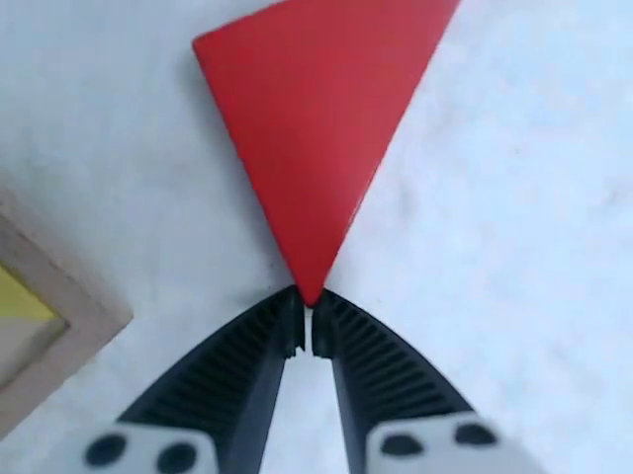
Please tell me whether the spot at (333, 420) or the spot at (623, 120) is farther from the camera. spot at (333, 420)
How far from the camera would you say the red triangle at (314, 138) is in cm? Just the number. 10.5
How far does the camera sit from the spot at (250, 276) in cm? Just the number. 12.2
Quick one: depth of the spot at (476, 368) in cm? Just the number. 12.9
The spot at (622, 101) — depth in cm? Just the number. 10.9
What's the range from the camera to the spot at (314, 285) in cm? Just the number. 11.6
Say how far the red triangle at (314, 138) is from the spot at (314, 285). In cm, please. Just the number. 3.8
How far is the spot at (104, 274) from me, looking through this camera in cm? Just the number. 12.2
